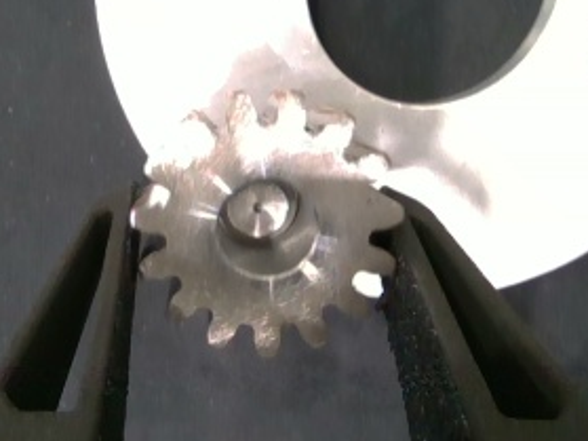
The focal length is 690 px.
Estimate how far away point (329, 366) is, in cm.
17.5
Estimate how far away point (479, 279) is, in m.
0.096
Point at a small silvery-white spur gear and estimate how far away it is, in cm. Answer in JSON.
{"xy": [266, 209], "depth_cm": 10.9}
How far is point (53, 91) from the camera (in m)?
0.158
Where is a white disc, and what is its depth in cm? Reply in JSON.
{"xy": [532, 165], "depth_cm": 14.9}
